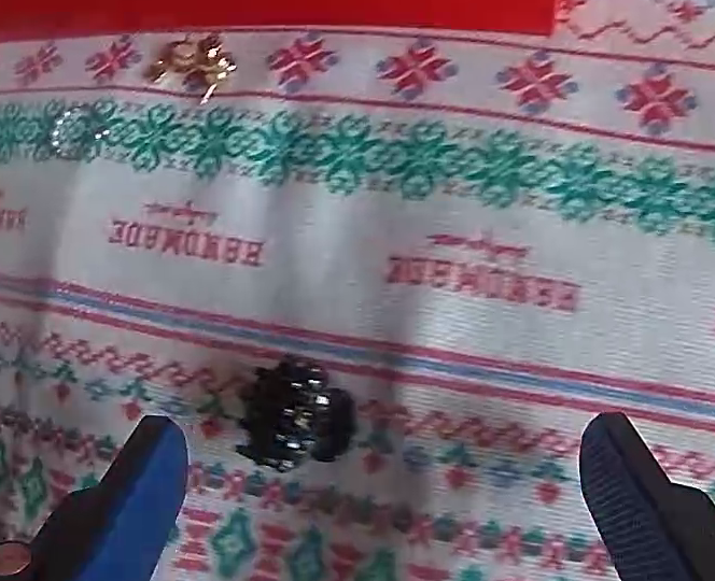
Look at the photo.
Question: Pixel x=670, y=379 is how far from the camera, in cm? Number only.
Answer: 12.6

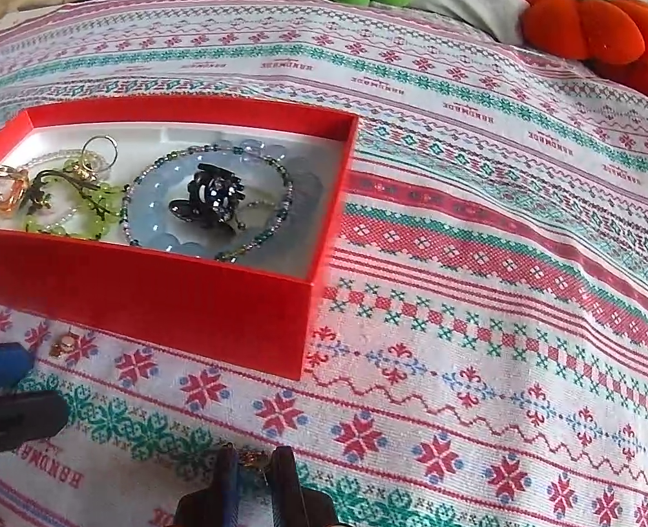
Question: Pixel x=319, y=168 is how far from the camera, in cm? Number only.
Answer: 15.1

